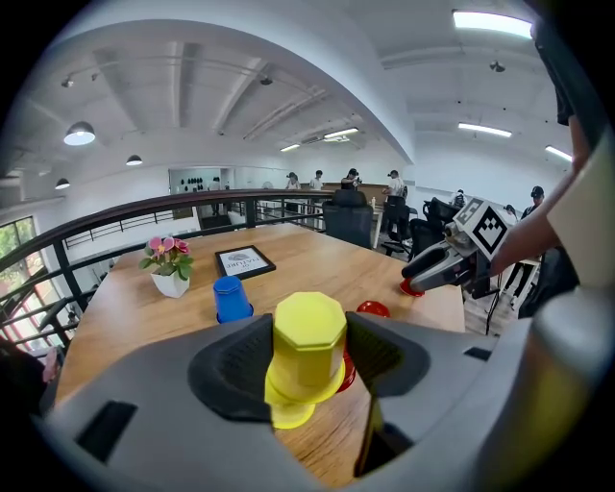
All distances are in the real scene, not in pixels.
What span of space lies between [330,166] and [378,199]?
227.3 cm

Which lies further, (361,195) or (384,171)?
(384,171)

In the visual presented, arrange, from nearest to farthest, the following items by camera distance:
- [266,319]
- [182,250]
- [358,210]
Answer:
[266,319]
[182,250]
[358,210]

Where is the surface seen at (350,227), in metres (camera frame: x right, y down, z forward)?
(0.395, -0.160, 1.302)

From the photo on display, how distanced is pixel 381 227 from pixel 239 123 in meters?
5.145

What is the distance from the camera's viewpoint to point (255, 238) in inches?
26.45

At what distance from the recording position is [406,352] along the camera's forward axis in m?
0.044

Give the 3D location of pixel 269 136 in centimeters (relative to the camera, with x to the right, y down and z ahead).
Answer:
(-149.5, -425.9, 486.0)

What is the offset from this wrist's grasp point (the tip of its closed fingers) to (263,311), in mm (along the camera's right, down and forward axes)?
(-95, 82, 158)

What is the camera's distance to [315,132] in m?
4.084

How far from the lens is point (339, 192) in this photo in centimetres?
130.1

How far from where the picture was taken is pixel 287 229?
86.8 cm

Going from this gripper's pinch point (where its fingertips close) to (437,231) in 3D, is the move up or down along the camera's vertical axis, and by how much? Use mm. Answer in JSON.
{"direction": "up", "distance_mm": 130}

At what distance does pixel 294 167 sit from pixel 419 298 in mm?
6554

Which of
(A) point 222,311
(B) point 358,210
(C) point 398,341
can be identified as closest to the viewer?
(C) point 398,341

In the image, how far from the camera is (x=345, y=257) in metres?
0.533

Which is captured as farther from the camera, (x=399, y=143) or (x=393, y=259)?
(x=399, y=143)

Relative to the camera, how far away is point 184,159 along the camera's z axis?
3541 millimetres

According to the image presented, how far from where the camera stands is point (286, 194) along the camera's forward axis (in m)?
1.040

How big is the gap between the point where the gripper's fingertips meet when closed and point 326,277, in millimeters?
296

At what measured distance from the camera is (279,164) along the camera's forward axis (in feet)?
18.590

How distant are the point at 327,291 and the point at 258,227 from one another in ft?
2.215

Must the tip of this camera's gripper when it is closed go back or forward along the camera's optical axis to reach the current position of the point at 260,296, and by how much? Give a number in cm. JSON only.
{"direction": "forward", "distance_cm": 20.1}

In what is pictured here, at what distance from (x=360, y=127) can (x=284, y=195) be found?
419.6 centimetres

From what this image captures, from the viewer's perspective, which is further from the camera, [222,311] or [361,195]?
[361,195]

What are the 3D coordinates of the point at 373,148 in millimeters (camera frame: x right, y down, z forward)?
(2089, -3053, 3873)

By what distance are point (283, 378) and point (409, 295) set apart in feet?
1.210
